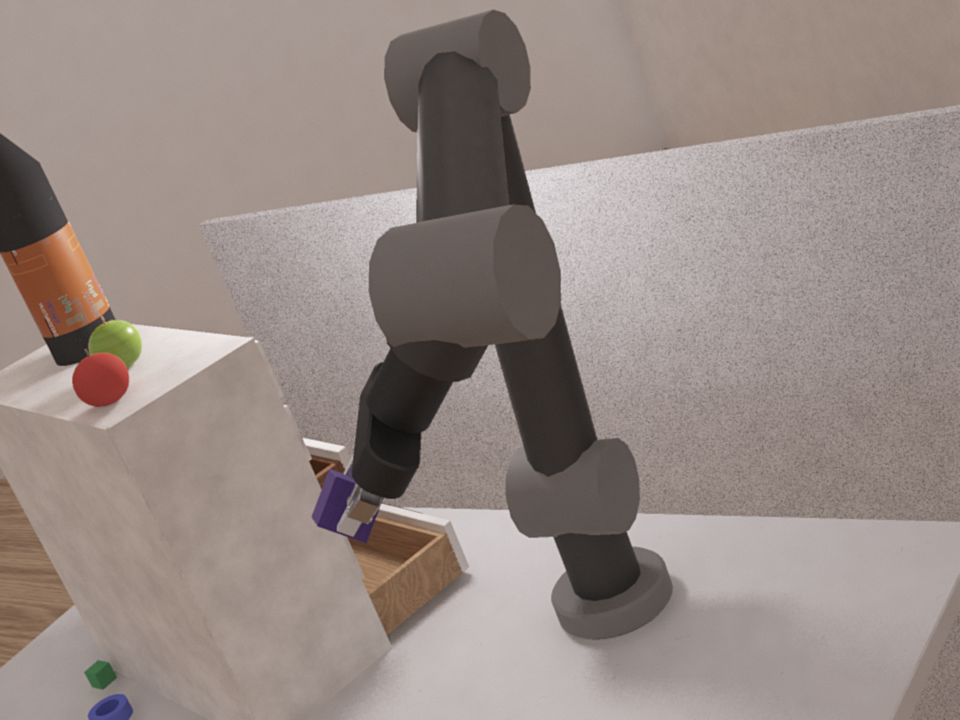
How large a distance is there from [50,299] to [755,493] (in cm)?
100.8

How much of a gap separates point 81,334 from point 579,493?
64.0 cm

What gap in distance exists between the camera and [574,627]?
64.41 inches

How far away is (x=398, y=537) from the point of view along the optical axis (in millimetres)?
1908

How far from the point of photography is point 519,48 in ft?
4.937

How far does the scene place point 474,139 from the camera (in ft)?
4.187

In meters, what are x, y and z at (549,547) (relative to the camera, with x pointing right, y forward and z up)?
(0.089, 1.849, -0.240)

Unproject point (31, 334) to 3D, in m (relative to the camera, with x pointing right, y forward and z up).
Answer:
(-1.464, 4.721, 0.083)

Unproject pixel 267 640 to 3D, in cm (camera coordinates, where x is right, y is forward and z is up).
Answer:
(-24.2, 164.7, -31.9)

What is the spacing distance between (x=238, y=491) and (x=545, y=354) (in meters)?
0.377

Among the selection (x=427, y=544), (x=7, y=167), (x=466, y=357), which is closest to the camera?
(x=466, y=357)

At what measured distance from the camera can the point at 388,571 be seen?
1914 millimetres

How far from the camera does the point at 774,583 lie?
161.0 centimetres

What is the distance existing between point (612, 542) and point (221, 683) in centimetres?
47.6

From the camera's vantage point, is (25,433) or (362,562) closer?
(25,433)

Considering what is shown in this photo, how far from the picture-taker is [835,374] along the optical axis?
1900mm

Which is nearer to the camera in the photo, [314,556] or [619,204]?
[314,556]

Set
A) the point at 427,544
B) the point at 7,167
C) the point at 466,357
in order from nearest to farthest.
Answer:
the point at 466,357 → the point at 7,167 → the point at 427,544

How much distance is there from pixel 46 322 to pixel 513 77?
65.7 cm

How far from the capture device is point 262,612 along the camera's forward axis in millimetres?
1640

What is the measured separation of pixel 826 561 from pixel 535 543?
0.406 metres

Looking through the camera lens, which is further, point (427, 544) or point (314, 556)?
point (427, 544)

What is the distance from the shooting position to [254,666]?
163.8 cm
